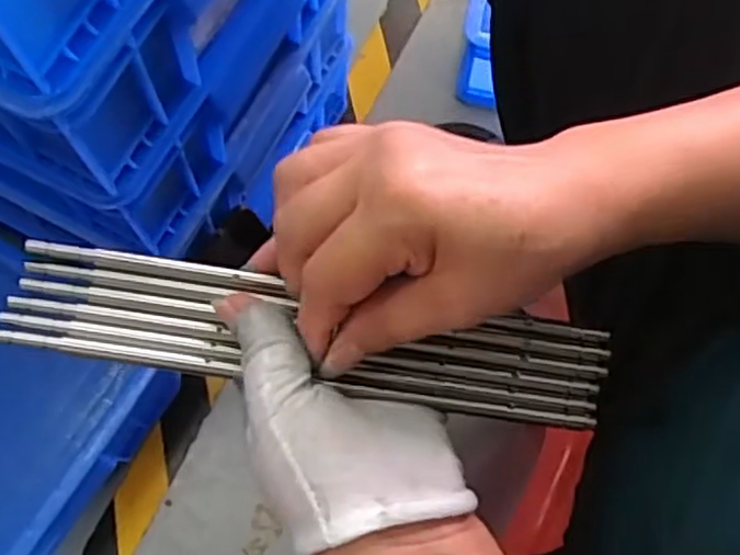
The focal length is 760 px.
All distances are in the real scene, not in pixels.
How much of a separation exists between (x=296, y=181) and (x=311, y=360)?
2.78 inches

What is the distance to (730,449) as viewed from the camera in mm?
241

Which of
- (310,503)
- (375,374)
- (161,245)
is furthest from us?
(161,245)

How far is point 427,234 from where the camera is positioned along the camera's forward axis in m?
0.26

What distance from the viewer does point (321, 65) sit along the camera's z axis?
683 millimetres

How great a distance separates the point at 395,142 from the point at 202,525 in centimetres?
48.7

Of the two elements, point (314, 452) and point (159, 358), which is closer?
point (314, 452)

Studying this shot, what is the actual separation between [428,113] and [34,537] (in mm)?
545

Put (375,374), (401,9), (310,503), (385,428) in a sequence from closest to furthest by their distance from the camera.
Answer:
(310,503) < (385,428) < (375,374) < (401,9)

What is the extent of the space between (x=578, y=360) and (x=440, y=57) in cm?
55.8

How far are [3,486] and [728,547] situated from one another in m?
0.62

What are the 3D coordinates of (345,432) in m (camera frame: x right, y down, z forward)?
(-0.009, 0.057, 0.280)

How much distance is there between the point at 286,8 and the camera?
52.2 centimetres

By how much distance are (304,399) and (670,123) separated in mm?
184

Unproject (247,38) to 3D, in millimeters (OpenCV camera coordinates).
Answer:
(-80, -156, 492)

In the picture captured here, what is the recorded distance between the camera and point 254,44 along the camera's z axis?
503 millimetres

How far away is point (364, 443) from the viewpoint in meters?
0.28

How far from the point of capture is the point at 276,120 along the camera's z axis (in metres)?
0.59

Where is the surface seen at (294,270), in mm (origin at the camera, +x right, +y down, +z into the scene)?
(-29, -3, 290)

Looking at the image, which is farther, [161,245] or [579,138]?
[161,245]

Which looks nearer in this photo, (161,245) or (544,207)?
(544,207)

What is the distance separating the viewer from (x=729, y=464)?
238 mm

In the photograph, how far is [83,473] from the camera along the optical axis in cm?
58.4
